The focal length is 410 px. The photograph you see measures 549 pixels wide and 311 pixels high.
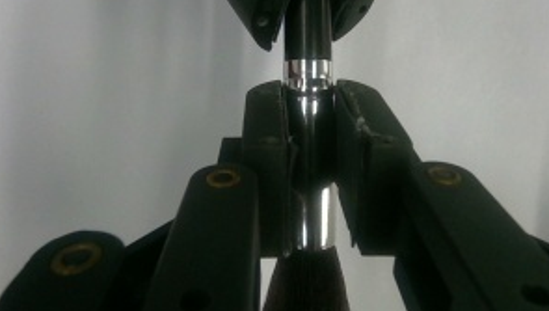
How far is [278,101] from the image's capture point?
0.090 metres

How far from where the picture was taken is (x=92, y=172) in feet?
0.521

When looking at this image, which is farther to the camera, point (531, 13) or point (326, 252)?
point (531, 13)

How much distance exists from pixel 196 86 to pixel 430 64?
10.1cm

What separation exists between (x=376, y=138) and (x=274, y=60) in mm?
99

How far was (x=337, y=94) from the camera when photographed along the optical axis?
0.301ft

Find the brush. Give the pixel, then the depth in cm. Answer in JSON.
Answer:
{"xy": [309, 136], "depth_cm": 9.1}

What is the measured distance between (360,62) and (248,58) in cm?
4.7

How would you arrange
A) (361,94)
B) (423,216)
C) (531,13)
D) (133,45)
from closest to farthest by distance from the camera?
1. (423,216)
2. (361,94)
3. (133,45)
4. (531,13)

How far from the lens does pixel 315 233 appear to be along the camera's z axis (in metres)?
0.093

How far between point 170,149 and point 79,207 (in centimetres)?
4.2

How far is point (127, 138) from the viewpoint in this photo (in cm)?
15.9

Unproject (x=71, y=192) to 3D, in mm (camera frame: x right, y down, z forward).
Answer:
(-79, 14, 159)

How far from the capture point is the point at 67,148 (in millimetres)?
157

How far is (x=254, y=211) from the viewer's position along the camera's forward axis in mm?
64

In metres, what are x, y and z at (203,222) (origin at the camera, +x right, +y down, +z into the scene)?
(-0.011, 0.010, 0.061)

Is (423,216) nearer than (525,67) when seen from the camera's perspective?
Yes

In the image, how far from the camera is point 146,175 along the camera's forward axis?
16.2 centimetres
